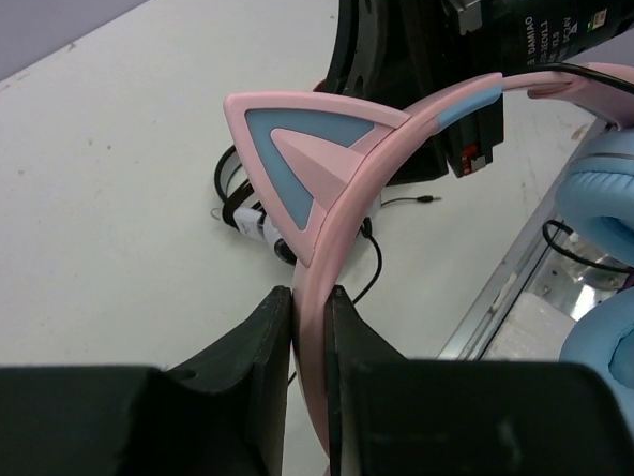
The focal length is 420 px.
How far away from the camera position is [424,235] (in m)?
0.52

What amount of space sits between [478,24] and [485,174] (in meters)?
0.48

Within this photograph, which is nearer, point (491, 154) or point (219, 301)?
point (491, 154)

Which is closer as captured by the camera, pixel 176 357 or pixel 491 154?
pixel 491 154

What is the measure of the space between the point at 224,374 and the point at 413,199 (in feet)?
1.63

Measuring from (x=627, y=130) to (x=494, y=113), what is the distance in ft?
0.14

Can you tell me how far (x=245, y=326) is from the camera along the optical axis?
0.10m

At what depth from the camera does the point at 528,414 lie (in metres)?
0.03

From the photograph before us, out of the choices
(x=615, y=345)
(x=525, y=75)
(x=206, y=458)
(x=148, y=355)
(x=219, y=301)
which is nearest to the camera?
(x=206, y=458)

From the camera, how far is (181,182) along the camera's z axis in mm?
534

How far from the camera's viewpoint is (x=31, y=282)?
0.46m

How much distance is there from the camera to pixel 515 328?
1.511 feet

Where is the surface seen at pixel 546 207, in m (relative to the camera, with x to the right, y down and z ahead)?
(0.306, -0.041, 0.550)

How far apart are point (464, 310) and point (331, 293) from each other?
0.39 m

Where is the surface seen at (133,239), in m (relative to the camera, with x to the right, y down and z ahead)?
(-0.215, 0.002, 0.491)

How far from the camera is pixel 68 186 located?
52.1 cm

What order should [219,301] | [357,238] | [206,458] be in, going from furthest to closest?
[357,238]
[219,301]
[206,458]

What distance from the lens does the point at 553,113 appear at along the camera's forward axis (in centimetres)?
63.9

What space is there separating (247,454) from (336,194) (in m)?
0.08

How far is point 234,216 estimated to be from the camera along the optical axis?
461 millimetres

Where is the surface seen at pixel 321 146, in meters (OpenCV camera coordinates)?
(0.001, -0.027, 0.124)

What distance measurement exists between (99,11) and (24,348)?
52.1 centimetres

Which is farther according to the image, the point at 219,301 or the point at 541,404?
the point at 219,301
